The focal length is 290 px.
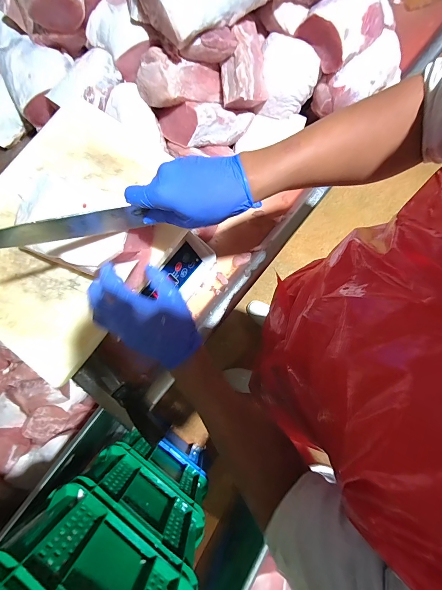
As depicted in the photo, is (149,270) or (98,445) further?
(98,445)

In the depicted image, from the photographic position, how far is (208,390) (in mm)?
395

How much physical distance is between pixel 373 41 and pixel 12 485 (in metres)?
1.471

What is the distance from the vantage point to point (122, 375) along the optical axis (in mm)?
559

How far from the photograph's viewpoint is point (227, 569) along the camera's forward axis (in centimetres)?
113.8

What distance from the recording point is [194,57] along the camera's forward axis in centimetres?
53.3

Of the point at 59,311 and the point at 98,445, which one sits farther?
the point at 98,445

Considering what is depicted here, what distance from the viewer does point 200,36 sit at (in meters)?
0.510

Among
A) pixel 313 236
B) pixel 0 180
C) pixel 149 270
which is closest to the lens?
pixel 149 270

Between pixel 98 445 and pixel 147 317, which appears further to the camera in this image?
pixel 98 445

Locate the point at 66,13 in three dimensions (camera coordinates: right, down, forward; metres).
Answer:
(-0.290, -0.527, 0.550)

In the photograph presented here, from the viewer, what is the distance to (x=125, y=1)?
544 millimetres

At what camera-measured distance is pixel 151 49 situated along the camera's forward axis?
20.43 inches

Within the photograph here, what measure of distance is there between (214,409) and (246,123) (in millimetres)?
548

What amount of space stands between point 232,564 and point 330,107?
1.556m

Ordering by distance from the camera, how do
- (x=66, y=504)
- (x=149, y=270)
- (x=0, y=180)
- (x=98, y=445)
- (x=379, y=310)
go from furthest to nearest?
(x=98, y=445) > (x=66, y=504) > (x=0, y=180) > (x=149, y=270) > (x=379, y=310)

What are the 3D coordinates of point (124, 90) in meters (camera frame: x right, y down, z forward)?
(-0.188, -0.400, 0.573)

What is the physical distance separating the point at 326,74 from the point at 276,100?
4.22 inches

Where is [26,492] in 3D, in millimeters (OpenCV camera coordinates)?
(-637, 646, 961)

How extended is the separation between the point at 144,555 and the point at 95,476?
8.16 inches

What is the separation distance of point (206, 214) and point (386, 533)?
0.941 ft

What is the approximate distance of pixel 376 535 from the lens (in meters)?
0.165

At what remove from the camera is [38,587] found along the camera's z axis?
39.4 cm
